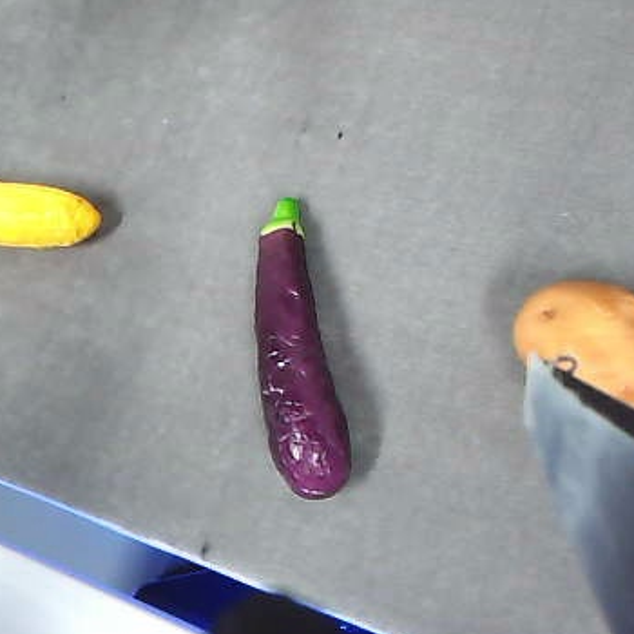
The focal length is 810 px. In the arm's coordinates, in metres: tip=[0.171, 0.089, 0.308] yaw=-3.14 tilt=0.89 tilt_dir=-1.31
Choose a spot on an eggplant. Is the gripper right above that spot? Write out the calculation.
Eggplant: at (307, 424)
Where the gripper would land: (444, 561)
Error right in the image ≈ -0.056 m
Error up in the image ≈ 0.058 m
Image right, in the arm's axes = (cos(yaw), sin(yaw)) = (cos(-3.14), sin(-3.14)) = (-1.000, -0.002)
Image up, in the arm's axes = (-sin(yaw), cos(yaw)) = (0.002, -1.000)
Move = error right × image right + error up × image up = -0.056 × (-1.000, -0.002) + 0.058 × (0.002, -1.000) = (0.056, -0.058) m
Goal = tip + move = (0.171, 0.089) + (0.056, -0.058) = (0.227, 0.031) m
Length of the move = √(0.056² + (-0.058)²) = 0.081 m
Lined up (within 0.02 m)? 0.081 ≥ 0.02, so no
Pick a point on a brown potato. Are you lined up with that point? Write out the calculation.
Brown potato: at (624, 348)
Where the gripper would land: (444, 561)
Error right in the image ≈ 0.088 m
Error up in the image ≈ 0.077 m
Image right, in the arm's axes = (cos(yaw), sin(yaw)) = (cos(-3.14), sin(-3.14)) = (-1.000, -0.002)
Image up, in the arm's axes = (-sin(yaw), cos(yaw)) = (0.002, -1.000)
Move = error right × image right + error up × image up = 0.088 × (-1.000, -0.002) + 0.077 × (0.002, -1.000) = (-0.088, -0.077) m
Goal = tip + move = (0.171, 0.089) + (-0.088, -0.077) = (0.083, 0.012) m
Length of the move = √((-0.088)² + (-0.077)²) = 0.117 m
Lined up (within 0.02 m)? 0.117 ≥ 0.02, so no
